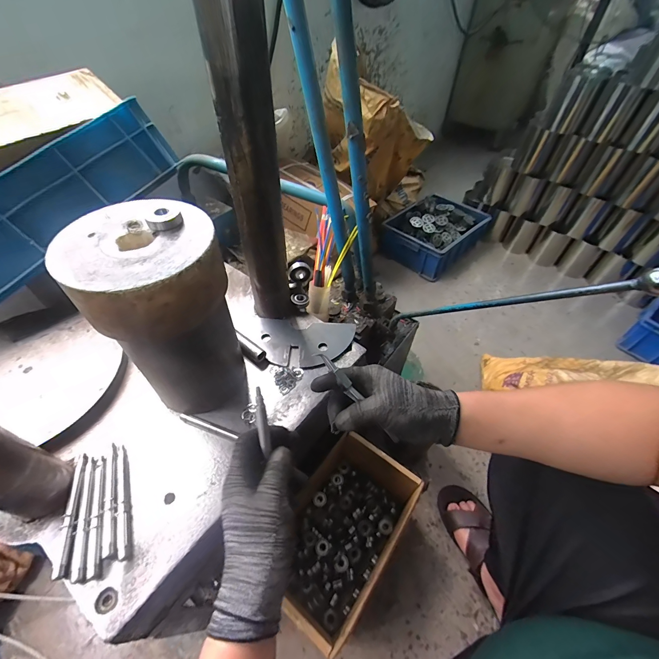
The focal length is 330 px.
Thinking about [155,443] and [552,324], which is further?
[552,324]

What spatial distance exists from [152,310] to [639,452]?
492mm

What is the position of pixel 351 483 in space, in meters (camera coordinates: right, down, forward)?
(0.053, 0.370, 0.783)

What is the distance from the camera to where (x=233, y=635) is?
24.7 centimetres

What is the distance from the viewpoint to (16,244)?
497 mm

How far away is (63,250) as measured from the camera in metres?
0.301

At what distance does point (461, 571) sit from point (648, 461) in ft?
1.895

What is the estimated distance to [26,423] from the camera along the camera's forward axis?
1.406 feet

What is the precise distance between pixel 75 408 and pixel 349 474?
1.933 feet

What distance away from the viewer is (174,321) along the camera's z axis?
1.041 ft

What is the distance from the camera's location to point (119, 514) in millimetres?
377

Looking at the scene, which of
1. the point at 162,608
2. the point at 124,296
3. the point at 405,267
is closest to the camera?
the point at 124,296

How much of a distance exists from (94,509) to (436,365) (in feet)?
3.104

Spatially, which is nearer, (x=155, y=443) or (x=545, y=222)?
(x=155, y=443)

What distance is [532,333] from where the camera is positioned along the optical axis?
4.060 feet

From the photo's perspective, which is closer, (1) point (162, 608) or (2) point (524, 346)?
(1) point (162, 608)

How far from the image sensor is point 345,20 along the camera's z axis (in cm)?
39.1

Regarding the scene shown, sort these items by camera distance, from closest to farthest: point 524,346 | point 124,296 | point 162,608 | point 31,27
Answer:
point 124,296 → point 162,608 → point 31,27 → point 524,346

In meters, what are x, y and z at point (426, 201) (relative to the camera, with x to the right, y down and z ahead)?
(0.449, -0.593, 1.506)

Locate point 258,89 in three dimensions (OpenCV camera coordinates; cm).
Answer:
(-7.5, -25.3, 34.3)

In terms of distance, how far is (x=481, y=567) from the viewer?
0.669 m

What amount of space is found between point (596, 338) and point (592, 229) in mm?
458

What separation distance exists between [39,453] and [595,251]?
1786 millimetres
